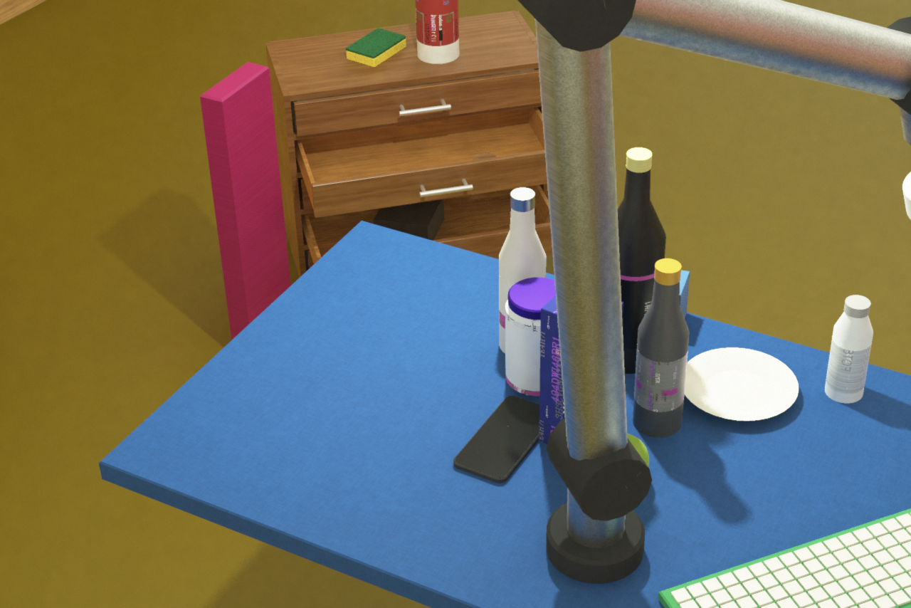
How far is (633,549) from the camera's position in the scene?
168.5 cm

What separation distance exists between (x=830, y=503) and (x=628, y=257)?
1.230 feet

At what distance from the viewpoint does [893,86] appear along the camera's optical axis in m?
1.489

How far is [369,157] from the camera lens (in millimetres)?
3268

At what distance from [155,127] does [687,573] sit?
102.65 inches

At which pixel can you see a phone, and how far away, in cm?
[502, 441], 187.6 cm

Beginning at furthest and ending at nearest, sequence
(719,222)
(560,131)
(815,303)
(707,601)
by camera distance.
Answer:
(719,222)
(815,303)
(707,601)
(560,131)

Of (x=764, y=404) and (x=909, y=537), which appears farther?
(x=764, y=404)

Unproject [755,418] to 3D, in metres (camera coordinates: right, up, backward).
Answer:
(0.364, -0.139, -1.889)

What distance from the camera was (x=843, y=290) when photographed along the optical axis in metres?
3.332

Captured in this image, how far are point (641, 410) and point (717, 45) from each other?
0.609m

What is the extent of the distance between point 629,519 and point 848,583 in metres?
0.243

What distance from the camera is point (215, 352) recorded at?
3.200 meters

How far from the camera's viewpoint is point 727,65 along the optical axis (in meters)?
4.199

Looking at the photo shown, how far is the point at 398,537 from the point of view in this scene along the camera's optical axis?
175.6 centimetres

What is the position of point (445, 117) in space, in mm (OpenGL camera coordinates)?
(-21, 387, -3241)

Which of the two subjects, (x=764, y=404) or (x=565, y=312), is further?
(x=764, y=404)

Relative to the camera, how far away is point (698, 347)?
2032 mm
